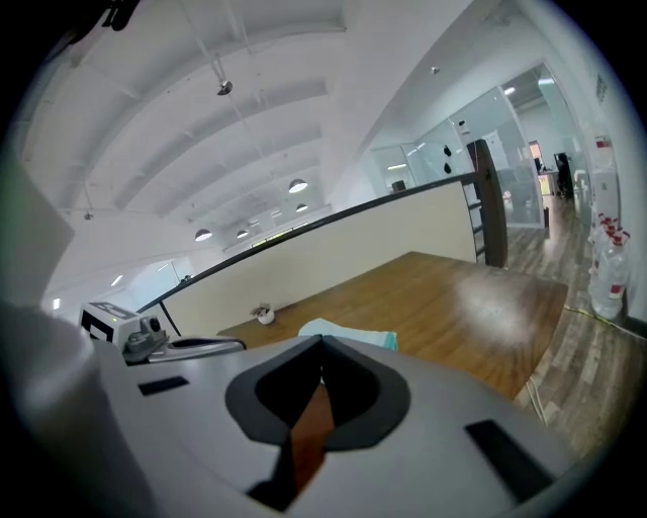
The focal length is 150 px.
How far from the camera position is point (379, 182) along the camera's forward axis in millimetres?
3101

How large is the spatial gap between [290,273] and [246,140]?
11.734 ft

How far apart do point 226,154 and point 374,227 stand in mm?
3827

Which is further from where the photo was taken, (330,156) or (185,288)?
(330,156)

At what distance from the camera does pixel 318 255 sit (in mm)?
617

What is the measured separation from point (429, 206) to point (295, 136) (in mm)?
3784

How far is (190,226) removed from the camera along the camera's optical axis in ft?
13.066

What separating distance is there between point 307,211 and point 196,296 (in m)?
4.829

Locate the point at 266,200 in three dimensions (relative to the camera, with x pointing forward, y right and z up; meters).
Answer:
(4.602, -1.931, 1.933)

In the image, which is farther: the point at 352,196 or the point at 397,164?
the point at 352,196

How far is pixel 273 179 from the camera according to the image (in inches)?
160.08

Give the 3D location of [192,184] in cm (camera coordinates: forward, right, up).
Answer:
(284.3, -330.6, 187.7)

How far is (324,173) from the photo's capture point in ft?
14.546

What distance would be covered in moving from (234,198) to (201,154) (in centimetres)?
184.3

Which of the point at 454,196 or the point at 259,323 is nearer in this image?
the point at 259,323

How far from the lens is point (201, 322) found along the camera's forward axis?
0.596 meters

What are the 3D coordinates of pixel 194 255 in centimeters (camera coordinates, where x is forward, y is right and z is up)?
(429.0, -449.7, 16.0)

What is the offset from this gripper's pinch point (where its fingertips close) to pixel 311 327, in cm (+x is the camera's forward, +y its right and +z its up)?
(19.6, -2.2, -8.7)

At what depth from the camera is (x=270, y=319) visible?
53.0 centimetres

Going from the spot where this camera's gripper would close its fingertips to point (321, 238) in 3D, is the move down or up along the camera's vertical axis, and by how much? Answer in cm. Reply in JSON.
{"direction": "up", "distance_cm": 14.1}

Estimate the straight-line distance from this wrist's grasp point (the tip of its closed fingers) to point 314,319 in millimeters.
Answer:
376

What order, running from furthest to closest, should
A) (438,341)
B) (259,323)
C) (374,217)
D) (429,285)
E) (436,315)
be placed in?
(374,217)
(259,323)
(429,285)
(436,315)
(438,341)

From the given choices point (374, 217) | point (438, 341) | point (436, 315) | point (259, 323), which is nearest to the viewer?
point (438, 341)

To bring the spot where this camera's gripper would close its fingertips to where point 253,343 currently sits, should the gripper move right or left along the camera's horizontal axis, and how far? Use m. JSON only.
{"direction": "left", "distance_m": 0.228}

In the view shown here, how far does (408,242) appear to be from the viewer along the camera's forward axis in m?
0.658

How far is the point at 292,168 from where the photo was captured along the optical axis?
13.399ft

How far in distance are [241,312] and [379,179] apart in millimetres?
3584
